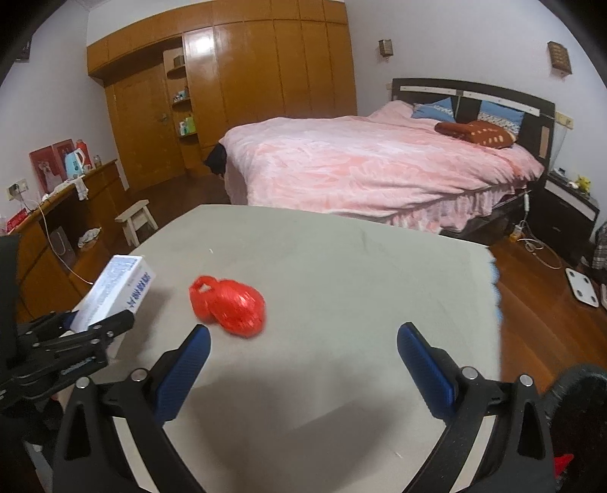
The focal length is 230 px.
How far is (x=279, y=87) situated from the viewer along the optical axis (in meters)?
2.438

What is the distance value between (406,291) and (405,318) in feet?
0.119

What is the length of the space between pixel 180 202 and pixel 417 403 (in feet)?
8.087

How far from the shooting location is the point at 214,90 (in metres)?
2.150

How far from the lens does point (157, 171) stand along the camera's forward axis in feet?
9.242

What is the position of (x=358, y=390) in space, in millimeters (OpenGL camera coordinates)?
(42, -101, -156)

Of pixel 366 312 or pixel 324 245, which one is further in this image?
pixel 324 245

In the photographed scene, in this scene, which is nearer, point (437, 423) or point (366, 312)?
point (437, 423)

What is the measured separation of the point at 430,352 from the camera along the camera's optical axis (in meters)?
0.080

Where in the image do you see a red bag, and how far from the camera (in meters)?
[227, 305], 0.185 meters

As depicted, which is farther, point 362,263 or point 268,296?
point 362,263

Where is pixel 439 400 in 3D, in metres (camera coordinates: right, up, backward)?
(0.049, -0.051, -0.062)

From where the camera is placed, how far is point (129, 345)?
0.651 feet

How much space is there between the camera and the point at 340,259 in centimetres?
28.3

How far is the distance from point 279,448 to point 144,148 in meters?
3.769

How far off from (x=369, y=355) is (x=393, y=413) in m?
0.056

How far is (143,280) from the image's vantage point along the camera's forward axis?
0.188 meters

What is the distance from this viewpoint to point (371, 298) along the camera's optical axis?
9.01 inches
